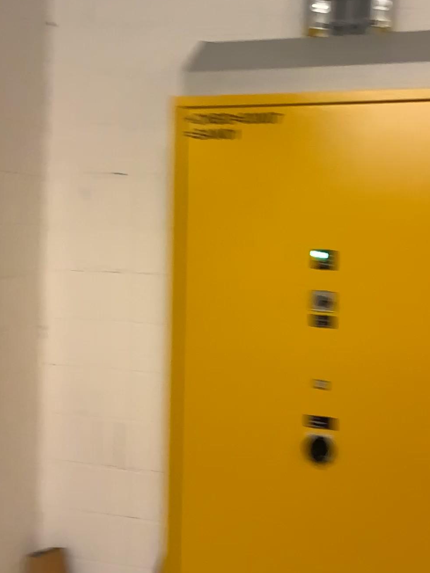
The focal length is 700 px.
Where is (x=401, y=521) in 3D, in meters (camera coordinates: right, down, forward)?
(0.44, 0.55, 1.66)

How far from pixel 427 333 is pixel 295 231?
1.28ft

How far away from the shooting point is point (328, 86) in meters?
1.67

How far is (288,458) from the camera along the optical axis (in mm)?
1735

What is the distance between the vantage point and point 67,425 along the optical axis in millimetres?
2270

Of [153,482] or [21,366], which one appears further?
[153,482]

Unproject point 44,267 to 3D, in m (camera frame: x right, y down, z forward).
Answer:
(-0.51, -0.06, 2.13)

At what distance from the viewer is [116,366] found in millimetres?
2223

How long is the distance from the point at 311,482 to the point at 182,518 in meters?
0.37

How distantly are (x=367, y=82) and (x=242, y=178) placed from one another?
1.25 ft

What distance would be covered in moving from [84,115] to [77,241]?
0.39m

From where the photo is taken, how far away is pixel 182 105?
6.07ft

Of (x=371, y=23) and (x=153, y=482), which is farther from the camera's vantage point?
(x=153, y=482)

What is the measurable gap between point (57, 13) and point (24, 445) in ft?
4.23

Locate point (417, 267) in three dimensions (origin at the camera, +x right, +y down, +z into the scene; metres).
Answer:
(0.47, -0.04, 1.60)

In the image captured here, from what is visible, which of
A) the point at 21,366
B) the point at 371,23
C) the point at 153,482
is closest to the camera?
the point at 371,23

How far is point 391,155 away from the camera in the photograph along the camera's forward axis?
5.26 feet

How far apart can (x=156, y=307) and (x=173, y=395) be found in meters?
0.27

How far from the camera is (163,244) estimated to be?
2.14 metres

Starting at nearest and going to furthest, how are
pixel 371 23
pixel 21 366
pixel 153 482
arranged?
1. pixel 371 23
2. pixel 21 366
3. pixel 153 482

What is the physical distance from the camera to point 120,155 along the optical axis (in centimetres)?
217

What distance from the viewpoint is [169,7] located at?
2.08 meters
